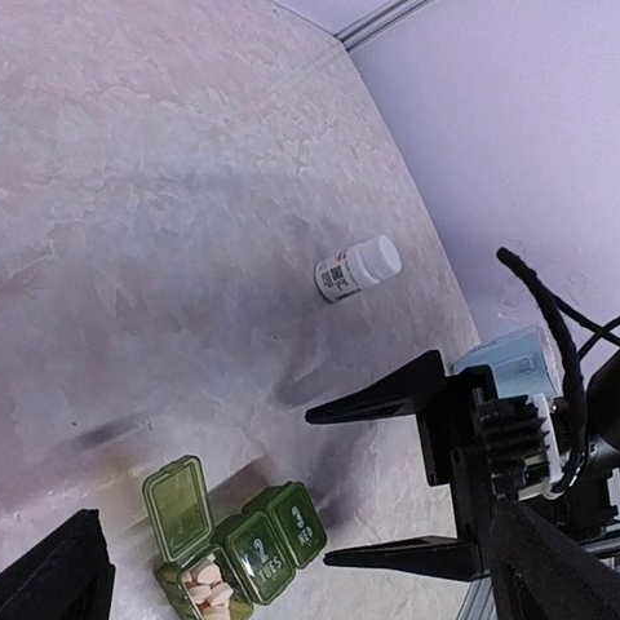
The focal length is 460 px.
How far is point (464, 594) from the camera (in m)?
0.364
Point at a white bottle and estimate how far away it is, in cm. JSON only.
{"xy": [371, 261], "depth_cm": 31.3}
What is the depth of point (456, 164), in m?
0.673
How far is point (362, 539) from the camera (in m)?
0.279
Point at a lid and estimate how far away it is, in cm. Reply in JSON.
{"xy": [176, 494], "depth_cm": 16.2}
